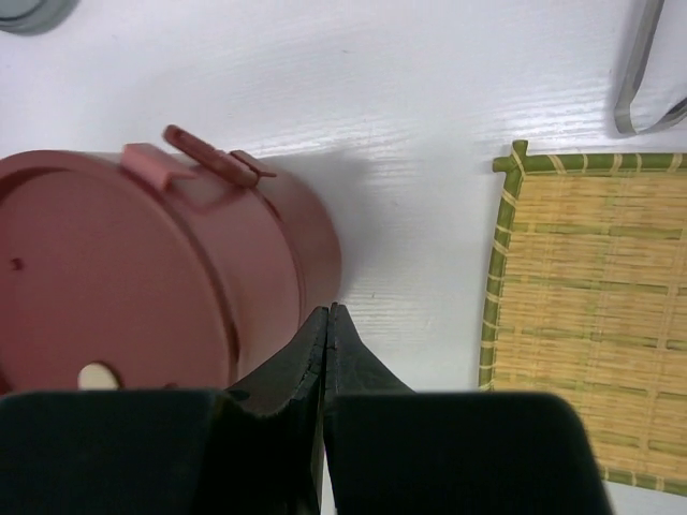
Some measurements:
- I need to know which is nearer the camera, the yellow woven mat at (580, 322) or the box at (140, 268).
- The box
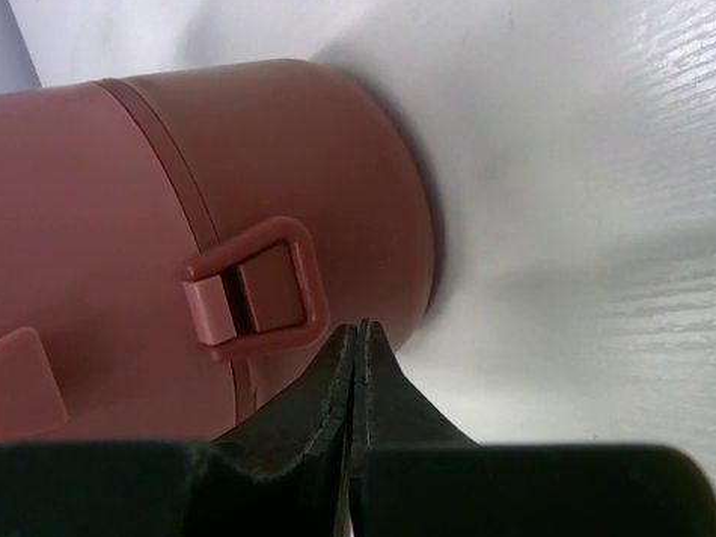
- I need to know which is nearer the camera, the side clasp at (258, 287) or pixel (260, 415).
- Pixel (260, 415)
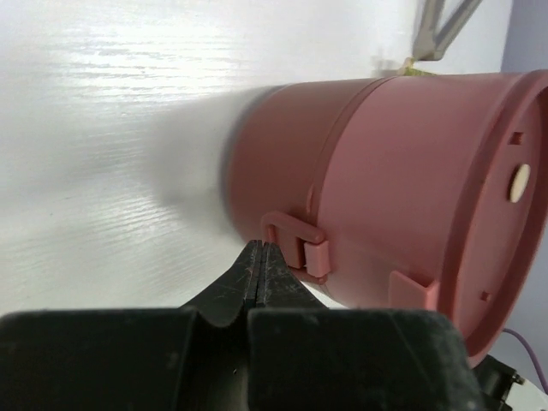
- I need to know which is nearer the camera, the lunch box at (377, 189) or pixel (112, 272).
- The lunch box at (377, 189)
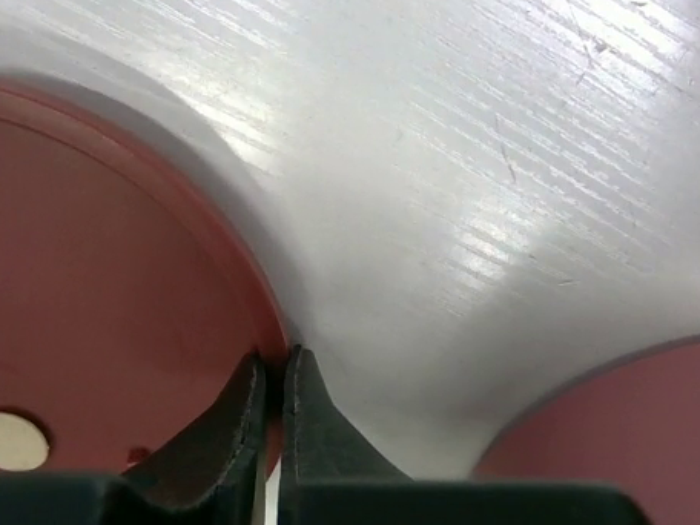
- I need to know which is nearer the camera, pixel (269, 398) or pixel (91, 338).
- Pixel (269, 398)
